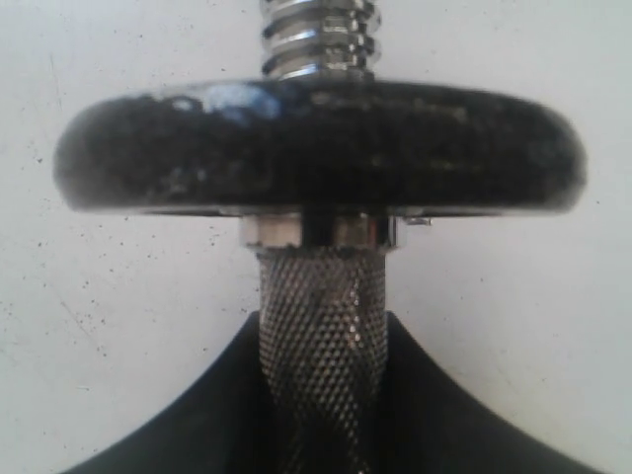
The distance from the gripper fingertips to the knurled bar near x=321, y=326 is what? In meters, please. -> 0.04 m.
